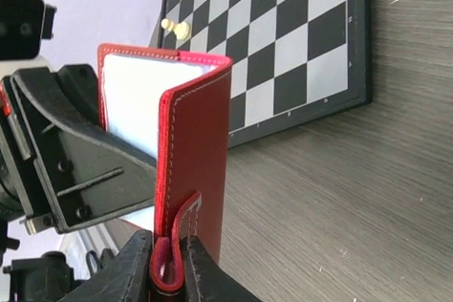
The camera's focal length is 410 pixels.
- How far must the jaws travel forward to reach the level of the wallet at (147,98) (mm)?
- 88mm
- For alignment with the wallet, is a rightward move of the end effector required?
- no
- Measure how far the chessboard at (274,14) is from the gripper's fingertips. I need it in mm.
- 298mm
